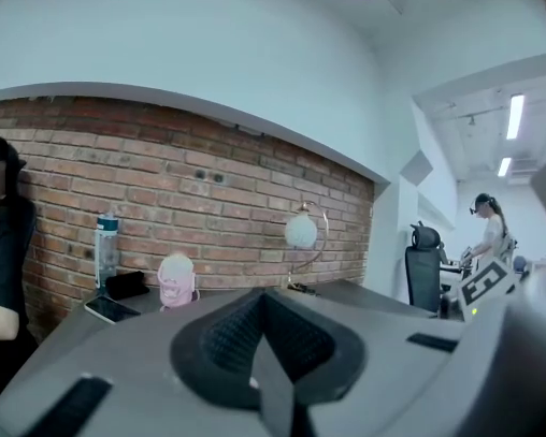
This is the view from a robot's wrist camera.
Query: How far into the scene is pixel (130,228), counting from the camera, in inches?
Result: 17.8 in or so.
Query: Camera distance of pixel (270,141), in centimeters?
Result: That's 68.6 cm.
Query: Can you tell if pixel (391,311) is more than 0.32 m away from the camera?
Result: yes
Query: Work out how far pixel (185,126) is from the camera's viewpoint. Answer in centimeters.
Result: 51.7 cm or so.
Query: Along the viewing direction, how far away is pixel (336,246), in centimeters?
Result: Roughly 90.5 cm from the viewpoint.
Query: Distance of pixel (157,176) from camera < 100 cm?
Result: yes
